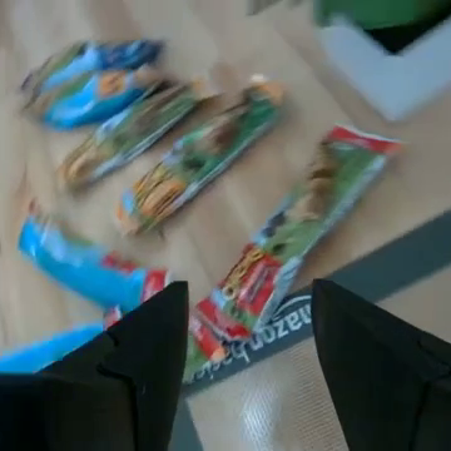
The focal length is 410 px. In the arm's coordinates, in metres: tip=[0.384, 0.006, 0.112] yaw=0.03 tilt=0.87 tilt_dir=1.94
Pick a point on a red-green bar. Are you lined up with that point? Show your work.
Red-green bar: pixel (306, 232)
Going straight down, the gripper lands at: (321, 359)
Offset right in the image ≈ 0.004 m
Offset up in the image ≈ 0.059 m
Image right, in the arm's axes = (cos(yaw), sin(yaw)) = (cos(0.03), sin(0.03)) = (1.000, 0.030)
Image up, in the arm's axes = (-sin(yaw), cos(yaw)) = (-0.030, 1.000)
Move = offset right × image right + offset up × image up = 0.004 × (1.000, 0.030) + 0.059 × (-0.030, 1.000) = (0.002, 0.059) m
New position = tip + move = (0.384, 0.006) + (0.002, 0.059) = (0.386, 0.065) m
Distance to move = √(0.002² + 0.059²) = 0.059 m
Lined up (within 0.02 m)? 0.059 ≥ 0.02, so no
